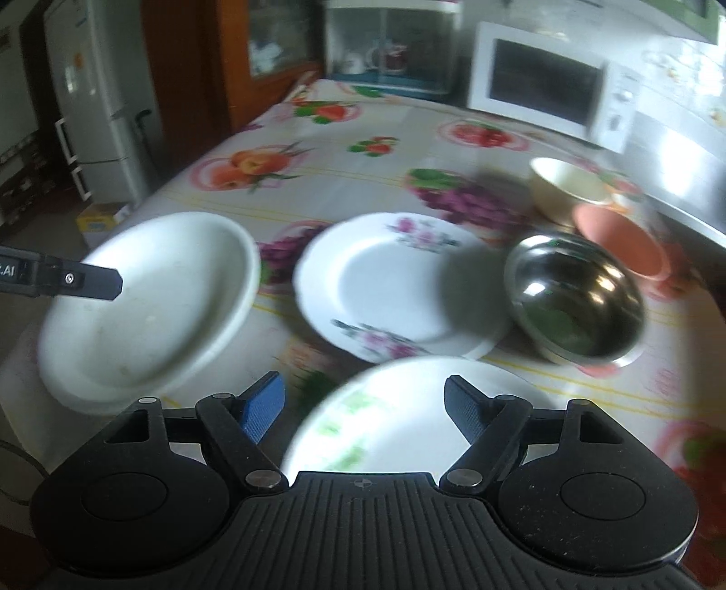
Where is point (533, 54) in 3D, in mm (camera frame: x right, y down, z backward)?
(387, -564, -555)

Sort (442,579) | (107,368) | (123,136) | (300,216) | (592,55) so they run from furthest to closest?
(123,136) → (592,55) → (300,216) → (107,368) → (442,579)

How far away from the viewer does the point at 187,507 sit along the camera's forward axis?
4.5 cm

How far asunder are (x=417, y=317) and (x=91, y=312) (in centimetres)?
30.1

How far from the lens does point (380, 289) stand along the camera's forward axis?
10.98 inches

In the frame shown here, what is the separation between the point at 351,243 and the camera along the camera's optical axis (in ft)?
1.01

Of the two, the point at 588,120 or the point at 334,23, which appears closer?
the point at 588,120

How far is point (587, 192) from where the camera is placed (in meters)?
0.36

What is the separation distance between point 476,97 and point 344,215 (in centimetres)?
58.9

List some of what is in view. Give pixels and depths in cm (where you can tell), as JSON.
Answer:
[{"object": "cream bowl", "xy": [567, 191]}, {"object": "fruit-print worktop", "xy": [363, 191], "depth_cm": 40.3}, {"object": "white microwave", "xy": [545, 105], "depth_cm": 63.6}, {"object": "large white bowl", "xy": [150, 304], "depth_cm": 27.5}, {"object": "orange bowl", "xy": [622, 245], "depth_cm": 29.7}, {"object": "flower-rimmed plate", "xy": [390, 286], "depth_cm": 28.2}]

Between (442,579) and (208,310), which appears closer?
(442,579)

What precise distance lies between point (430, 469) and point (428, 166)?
1.329 ft

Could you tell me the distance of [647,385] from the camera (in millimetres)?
217

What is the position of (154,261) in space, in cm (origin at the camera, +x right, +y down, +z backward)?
(-21.4, -4.1, -30.0)

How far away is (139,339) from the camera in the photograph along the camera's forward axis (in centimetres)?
24.8

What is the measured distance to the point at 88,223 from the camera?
1039 millimetres

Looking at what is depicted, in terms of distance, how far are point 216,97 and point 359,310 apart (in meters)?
0.62

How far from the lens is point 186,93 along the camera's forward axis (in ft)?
1.95
